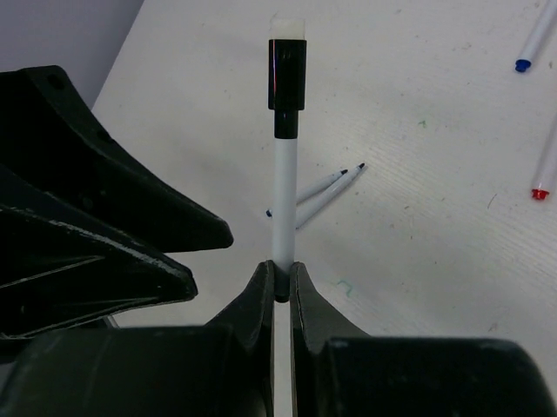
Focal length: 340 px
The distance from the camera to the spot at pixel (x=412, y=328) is 0.25 m.
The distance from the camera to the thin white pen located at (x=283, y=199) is 0.13 m.
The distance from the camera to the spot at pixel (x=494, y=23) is 0.26 m.
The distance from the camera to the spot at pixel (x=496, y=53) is 0.25 m.
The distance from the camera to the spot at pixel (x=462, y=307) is 0.24 m.
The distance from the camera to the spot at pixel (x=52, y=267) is 0.13 m.
